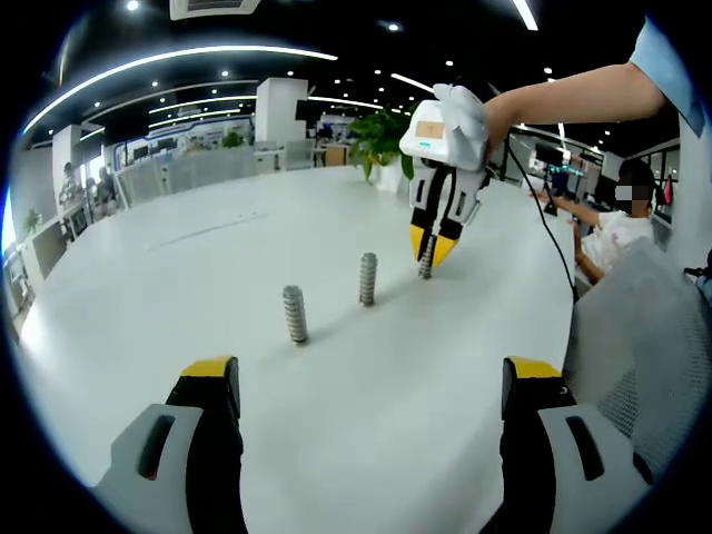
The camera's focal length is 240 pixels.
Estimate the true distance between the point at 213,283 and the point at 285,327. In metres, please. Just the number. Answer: 0.132
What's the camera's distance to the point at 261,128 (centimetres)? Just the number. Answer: 389.3
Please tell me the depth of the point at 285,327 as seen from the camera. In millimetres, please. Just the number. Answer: 208
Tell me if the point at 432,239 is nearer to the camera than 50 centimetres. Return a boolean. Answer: True
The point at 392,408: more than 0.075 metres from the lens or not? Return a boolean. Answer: True
